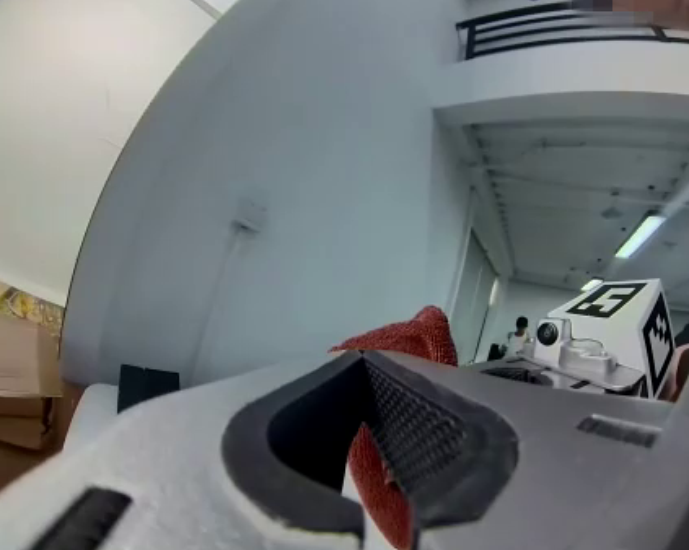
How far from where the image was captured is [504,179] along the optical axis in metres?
2.163

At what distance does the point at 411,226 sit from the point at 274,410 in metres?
1.405

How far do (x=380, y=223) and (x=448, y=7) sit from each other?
2352mm

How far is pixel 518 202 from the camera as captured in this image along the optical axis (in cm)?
243.2

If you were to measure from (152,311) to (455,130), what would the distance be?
204.2 cm

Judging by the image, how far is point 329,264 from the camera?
37.58 inches

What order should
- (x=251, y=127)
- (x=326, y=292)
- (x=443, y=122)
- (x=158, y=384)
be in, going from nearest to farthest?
(x=158, y=384), (x=251, y=127), (x=326, y=292), (x=443, y=122)

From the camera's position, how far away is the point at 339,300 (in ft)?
3.392

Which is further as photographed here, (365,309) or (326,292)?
(365,309)

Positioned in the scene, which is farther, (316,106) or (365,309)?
(365,309)

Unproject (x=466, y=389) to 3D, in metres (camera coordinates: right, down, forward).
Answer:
(0.040, 0.040, 0.075)

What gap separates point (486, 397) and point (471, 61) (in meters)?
2.003

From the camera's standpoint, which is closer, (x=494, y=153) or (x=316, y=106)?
(x=316, y=106)

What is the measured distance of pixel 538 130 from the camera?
1395 mm

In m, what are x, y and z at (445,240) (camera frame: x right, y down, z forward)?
(0.802, -0.264, 1.843)

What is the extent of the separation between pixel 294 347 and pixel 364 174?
0.752 meters

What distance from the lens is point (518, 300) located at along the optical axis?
4.506m

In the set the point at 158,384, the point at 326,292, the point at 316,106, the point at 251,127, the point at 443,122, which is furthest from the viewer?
the point at 443,122

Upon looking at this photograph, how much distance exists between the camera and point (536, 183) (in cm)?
197.1

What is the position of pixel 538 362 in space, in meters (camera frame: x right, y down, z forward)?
(0.150, 0.075, 0.161)

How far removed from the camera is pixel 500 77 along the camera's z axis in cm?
102.9

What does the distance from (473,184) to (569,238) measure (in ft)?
6.262

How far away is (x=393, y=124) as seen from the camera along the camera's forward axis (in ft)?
3.528
